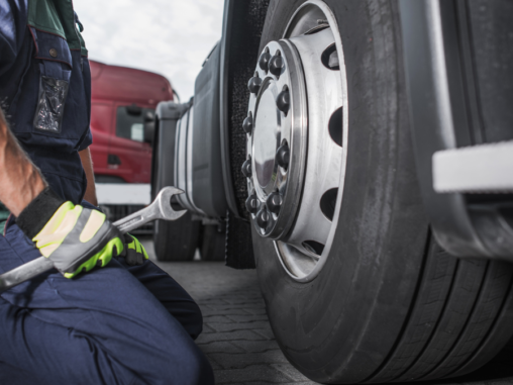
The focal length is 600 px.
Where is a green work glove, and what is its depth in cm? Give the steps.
Location: (79, 239)
Edge pixels: (33, 237), (140, 246)
Apparent size = √((140 − 33)² + (246 − 237)²) = 107 px
Real size ≈ 19.5 cm
Distance = focal length × real size ÷ apparent size = 600 × 19.5 ÷ 107 = 109.3 cm
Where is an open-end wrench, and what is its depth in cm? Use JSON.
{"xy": [45, 263], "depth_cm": 111.7}
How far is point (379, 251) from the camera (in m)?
0.889
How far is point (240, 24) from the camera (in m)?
1.500
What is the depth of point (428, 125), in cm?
74.0
